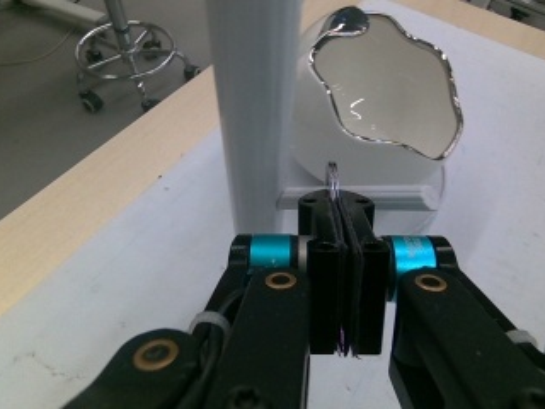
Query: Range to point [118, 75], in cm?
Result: 122.2cm
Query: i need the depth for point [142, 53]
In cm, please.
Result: 133.7cm
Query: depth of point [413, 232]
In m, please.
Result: 0.266m
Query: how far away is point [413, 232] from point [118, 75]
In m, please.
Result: 1.212m
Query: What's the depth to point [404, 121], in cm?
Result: 29.6cm
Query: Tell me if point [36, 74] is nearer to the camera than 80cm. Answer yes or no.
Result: no
